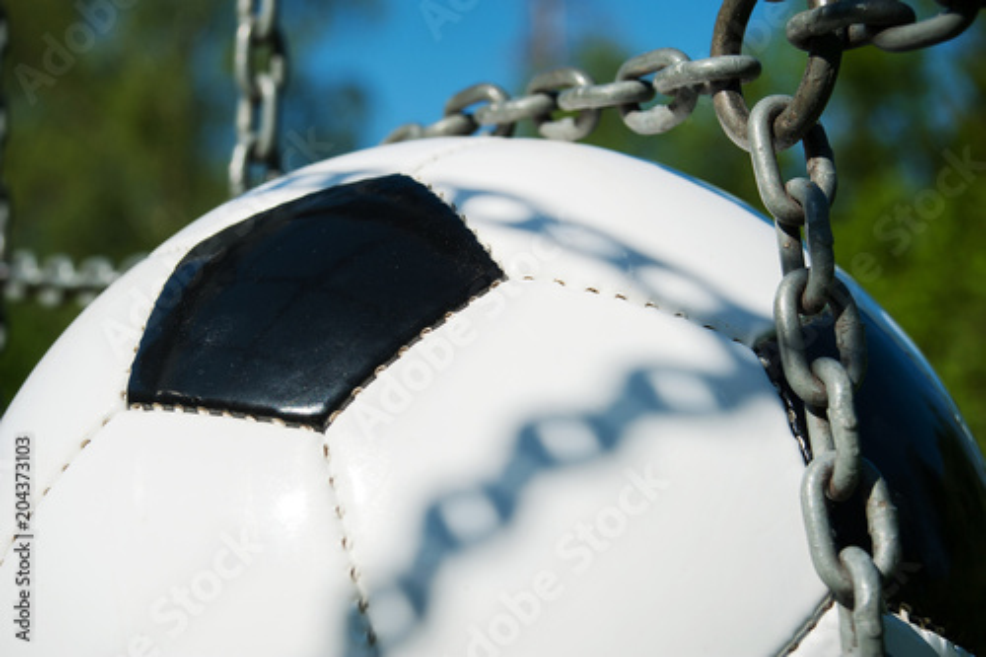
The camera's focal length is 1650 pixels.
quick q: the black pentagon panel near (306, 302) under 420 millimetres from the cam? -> Yes.
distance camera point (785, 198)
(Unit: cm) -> 24.4 centimetres.
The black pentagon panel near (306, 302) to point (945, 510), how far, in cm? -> 12.0 centimetres.
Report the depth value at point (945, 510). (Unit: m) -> 0.295 metres.
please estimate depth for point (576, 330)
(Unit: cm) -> 28.3 centimetres.
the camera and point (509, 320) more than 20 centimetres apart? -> Yes.
